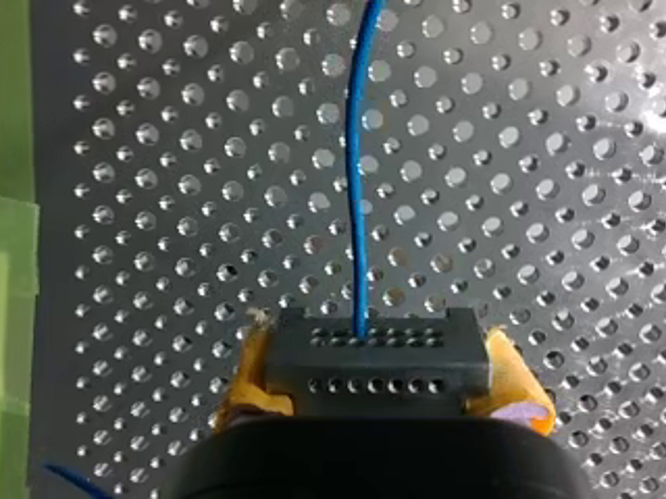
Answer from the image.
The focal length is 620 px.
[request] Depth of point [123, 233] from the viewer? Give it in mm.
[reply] Its depth is about 305 mm.
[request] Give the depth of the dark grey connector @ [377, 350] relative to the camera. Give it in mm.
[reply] Somewhere near 118 mm.
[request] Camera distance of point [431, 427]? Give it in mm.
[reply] 84 mm from the camera.
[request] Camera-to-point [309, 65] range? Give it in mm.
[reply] Around 272 mm.
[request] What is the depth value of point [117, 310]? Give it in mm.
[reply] Depth: 314 mm.
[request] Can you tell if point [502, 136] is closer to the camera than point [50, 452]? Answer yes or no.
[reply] yes
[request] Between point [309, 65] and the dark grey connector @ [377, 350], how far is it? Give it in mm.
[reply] ~183 mm
